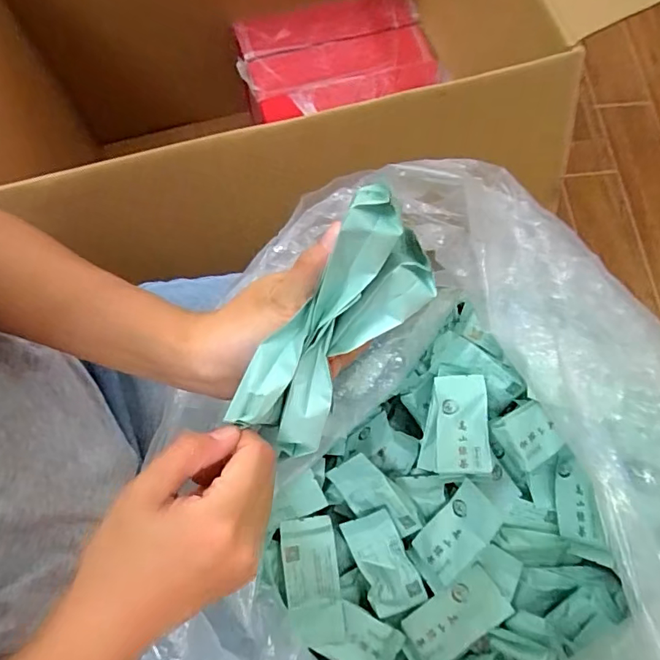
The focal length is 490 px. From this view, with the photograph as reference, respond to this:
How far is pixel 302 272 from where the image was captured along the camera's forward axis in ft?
0.879

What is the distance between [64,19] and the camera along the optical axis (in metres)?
0.832

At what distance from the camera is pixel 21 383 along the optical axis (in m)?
0.366

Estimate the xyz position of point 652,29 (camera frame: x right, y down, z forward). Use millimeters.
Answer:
(758, -707, 1157)

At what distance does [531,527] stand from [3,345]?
0.534 meters

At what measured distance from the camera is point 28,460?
0.332 meters

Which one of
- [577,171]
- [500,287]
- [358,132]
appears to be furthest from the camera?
[577,171]

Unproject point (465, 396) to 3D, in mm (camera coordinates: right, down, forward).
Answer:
(147, 72, 536)

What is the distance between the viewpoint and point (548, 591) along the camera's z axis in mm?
511

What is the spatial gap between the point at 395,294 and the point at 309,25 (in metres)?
0.970

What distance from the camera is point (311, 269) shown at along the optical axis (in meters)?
0.266

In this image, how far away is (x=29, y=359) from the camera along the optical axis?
380 millimetres

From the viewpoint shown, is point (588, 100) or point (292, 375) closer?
point (292, 375)

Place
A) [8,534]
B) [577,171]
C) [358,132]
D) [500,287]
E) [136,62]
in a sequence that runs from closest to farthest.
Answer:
[8,534] → [500,287] → [358,132] → [136,62] → [577,171]

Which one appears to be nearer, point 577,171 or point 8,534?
point 8,534

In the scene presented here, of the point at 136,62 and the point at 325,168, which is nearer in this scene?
the point at 325,168

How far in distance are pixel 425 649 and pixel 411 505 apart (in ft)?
0.450

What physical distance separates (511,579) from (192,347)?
0.426m

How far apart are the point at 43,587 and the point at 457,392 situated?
40.4 cm

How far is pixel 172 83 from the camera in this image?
0.966m

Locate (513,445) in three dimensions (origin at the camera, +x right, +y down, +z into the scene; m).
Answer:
(0.191, 0.120, 0.513)

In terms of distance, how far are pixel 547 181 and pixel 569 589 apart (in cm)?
51.6

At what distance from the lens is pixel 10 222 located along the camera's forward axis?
0.324 m
